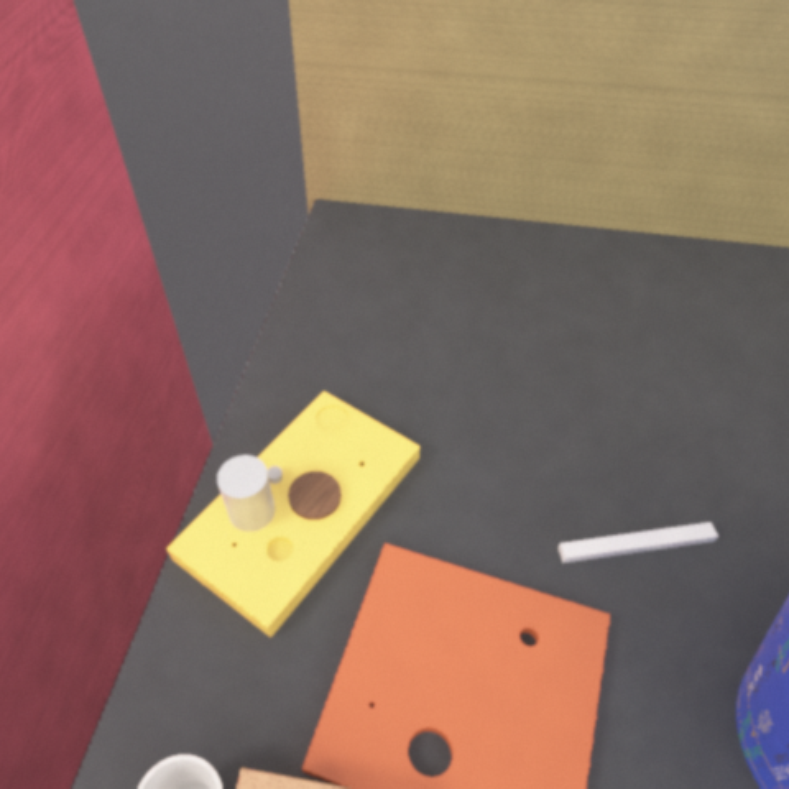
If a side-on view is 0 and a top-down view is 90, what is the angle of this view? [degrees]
About 51 deg.

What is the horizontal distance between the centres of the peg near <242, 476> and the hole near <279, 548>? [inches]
About 1.7 inches.

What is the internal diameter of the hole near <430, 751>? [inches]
About 1.2 inches.

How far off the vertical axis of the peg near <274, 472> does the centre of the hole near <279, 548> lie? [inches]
About 2.6 inches.

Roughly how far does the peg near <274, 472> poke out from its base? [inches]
About 0.3 inches.

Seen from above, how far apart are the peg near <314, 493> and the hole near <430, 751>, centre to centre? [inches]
About 8.1 inches.

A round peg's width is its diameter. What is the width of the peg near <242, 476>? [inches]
About 1.5 inches.

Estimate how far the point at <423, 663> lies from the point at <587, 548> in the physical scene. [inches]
About 6.4 inches.

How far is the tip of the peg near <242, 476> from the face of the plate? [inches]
About 2.1 inches.

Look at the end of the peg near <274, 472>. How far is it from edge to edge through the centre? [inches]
About 0.5 inches.

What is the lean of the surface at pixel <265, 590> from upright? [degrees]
About 90 deg.

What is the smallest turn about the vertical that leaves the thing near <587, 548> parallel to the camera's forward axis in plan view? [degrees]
About 79 deg.

